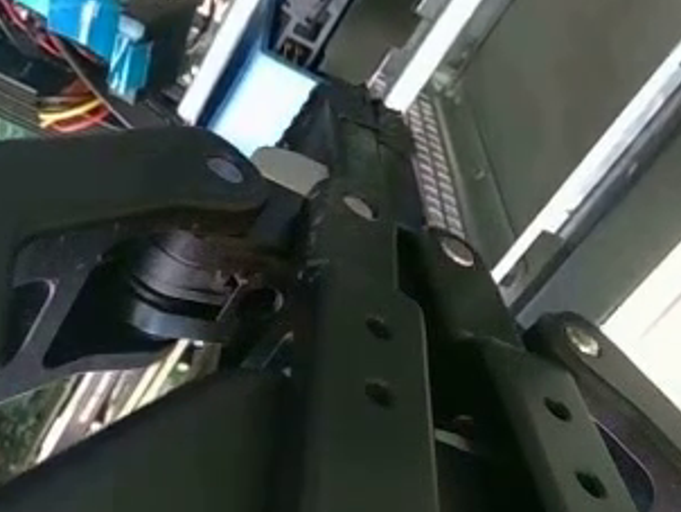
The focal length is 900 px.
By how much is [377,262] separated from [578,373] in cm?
3.0

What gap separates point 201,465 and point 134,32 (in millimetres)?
78

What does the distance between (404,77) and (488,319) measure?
89 mm

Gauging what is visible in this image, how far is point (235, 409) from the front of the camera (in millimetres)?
82

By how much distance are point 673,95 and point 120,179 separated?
0.125 metres

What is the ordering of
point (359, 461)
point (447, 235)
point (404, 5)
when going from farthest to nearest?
1. point (404, 5)
2. point (447, 235)
3. point (359, 461)

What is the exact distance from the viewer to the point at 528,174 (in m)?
0.261

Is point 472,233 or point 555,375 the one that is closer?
point 555,375

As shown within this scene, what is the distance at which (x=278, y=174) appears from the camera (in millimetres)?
126

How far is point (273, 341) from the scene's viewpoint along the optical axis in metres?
0.098

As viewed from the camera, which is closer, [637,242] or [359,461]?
[359,461]

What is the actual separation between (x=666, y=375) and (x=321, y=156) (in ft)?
1.190

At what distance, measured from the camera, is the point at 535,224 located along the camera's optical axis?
199 mm

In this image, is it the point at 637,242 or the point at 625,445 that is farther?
the point at 637,242

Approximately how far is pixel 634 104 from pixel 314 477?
0.137m

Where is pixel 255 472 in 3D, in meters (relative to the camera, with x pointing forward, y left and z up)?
(0.077, 0.007, -0.018)

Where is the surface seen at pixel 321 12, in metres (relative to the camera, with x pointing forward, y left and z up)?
(0.184, 0.004, 0.051)

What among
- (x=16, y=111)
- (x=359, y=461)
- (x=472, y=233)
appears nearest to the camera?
(x=359, y=461)

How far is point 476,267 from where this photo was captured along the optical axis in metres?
0.129

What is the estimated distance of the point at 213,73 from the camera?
0.196 m

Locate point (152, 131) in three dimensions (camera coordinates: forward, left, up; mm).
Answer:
(109, 23, 15)

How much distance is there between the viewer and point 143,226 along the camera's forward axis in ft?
0.323

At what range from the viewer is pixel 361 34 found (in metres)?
0.188
